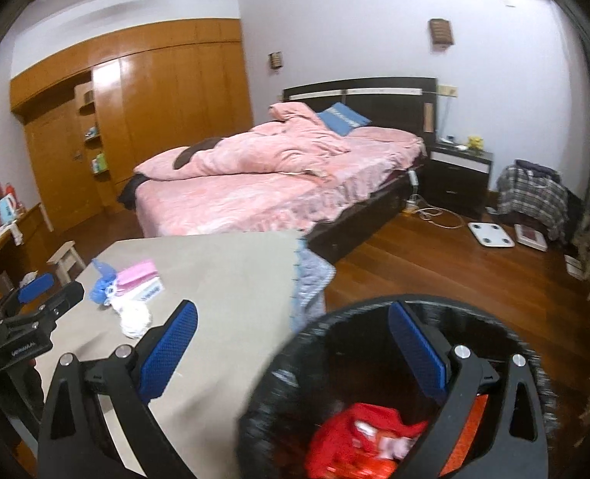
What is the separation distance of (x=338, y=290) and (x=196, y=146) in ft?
3.95

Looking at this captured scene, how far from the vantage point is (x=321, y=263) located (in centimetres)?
55.9

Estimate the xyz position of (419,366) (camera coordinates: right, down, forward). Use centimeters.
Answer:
(4.8, 4.9, 7.2)

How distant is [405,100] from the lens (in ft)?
5.35

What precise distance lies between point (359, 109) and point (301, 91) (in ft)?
2.86

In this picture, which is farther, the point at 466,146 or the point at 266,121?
the point at 266,121

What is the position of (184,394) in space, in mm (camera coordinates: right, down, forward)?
(-128, 181, 209)

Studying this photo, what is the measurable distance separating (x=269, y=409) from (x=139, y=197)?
153.9 centimetres

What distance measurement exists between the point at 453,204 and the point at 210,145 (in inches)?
68.37

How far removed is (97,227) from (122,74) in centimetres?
199.7

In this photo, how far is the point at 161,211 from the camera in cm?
85.3

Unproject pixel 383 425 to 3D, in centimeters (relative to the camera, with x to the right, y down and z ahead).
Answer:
(12.7, 26.6, 24.2)

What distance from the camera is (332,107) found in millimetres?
2059

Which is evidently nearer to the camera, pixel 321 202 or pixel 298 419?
pixel 298 419

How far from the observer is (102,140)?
2014 millimetres

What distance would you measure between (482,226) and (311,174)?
127.1 cm

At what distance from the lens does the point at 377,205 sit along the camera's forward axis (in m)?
1.26

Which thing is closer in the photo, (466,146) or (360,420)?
(360,420)

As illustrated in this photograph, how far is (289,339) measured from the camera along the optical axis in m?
0.25

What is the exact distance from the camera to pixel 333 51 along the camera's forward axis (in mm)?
1900

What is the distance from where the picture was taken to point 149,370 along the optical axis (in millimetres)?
60

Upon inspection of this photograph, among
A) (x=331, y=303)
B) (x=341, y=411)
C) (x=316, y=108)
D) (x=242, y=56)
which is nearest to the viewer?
(x=341, y=411)

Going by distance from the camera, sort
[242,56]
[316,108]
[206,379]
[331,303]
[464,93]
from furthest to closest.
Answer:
[242,56], [316,108], [464,93], [331,303], [206,379]
